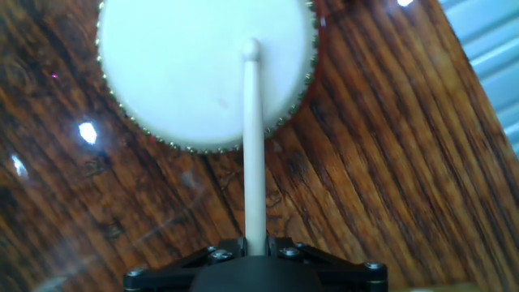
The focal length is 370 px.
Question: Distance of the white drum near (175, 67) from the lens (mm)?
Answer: 266 millimetres.

